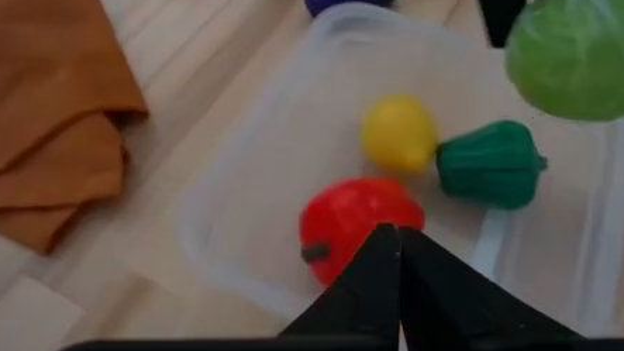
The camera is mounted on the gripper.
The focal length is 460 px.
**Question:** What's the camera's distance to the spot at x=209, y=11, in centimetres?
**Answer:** 36.0 centimetres

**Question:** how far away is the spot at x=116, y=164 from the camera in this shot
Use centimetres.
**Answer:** 26.7 centimetres

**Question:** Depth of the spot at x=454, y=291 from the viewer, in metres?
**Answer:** 0.070 metres

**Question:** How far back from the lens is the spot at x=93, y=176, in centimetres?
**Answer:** 26.3 centimetres

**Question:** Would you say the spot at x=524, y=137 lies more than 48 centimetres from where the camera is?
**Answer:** no

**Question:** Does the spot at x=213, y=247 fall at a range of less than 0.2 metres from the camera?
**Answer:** no

